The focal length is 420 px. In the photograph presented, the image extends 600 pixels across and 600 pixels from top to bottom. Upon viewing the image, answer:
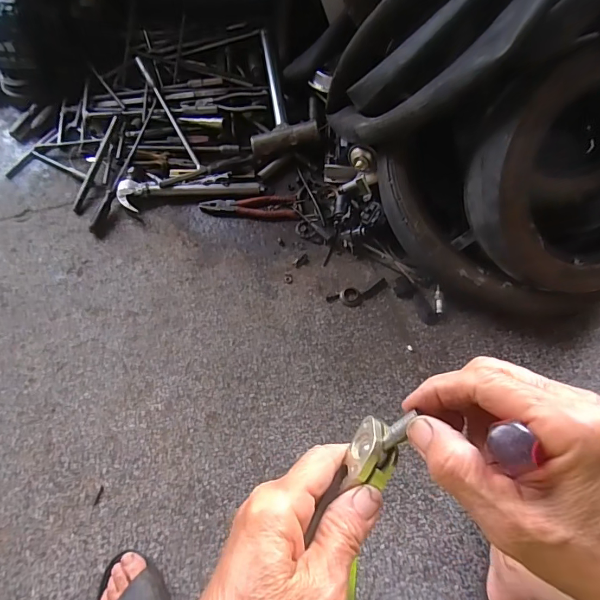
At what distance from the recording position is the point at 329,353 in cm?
74.3

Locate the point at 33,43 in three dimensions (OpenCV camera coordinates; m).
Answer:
(-0.602, -0.580, 0.958)

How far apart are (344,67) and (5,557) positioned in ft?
3.11

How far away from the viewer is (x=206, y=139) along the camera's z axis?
0.93m

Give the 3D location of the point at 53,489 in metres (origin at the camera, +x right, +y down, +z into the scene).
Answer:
(-0.372, 0.286, 0.638)

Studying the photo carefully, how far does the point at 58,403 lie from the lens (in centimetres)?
69.4

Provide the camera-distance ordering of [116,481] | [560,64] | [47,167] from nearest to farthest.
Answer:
1. [560,64]
2. [116,481]
3. [47,167]

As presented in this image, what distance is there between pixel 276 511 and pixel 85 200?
0.87 metres

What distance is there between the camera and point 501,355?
30.07 inches

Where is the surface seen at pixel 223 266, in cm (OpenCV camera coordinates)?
(-14.9, -6.6, 82.0)

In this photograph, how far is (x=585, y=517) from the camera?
0.16 m

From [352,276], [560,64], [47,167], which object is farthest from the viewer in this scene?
[47,167]

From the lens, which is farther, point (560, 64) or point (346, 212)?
point (346, 212)

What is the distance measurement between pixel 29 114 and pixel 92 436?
77.1 centimetres

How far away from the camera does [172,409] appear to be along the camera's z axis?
0.69m

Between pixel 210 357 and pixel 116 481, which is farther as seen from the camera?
pixel 210 357

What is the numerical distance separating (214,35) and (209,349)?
2.714ft

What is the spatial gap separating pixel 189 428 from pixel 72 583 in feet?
0.82

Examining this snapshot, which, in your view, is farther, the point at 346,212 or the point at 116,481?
the point at 346,212

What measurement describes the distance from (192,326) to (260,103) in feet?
1.83

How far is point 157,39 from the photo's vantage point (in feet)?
3.37

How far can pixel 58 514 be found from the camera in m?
0.62

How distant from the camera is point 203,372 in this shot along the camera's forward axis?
0.72 metres
